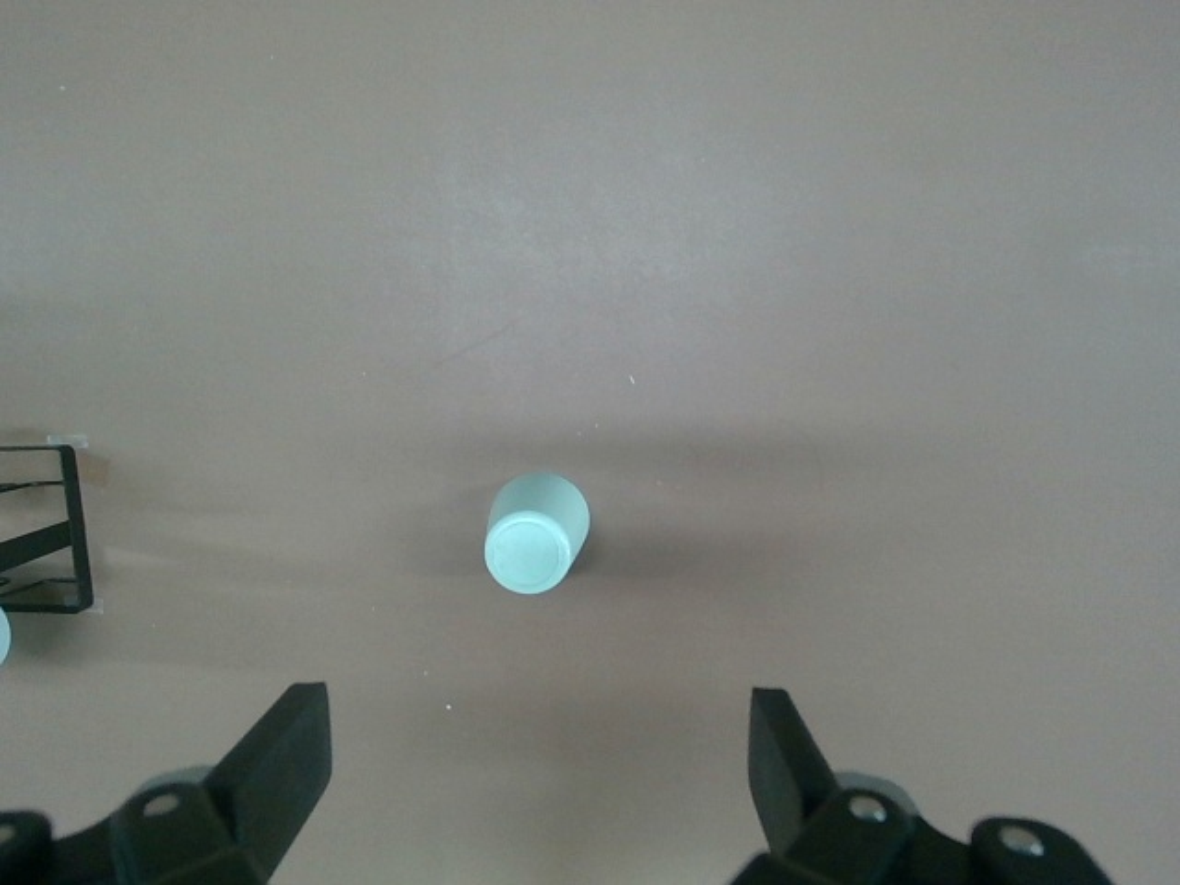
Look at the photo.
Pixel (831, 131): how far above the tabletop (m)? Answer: ~0.000 m
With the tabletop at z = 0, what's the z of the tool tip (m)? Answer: ~0.374 m
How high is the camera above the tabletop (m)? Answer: ~0.525 m
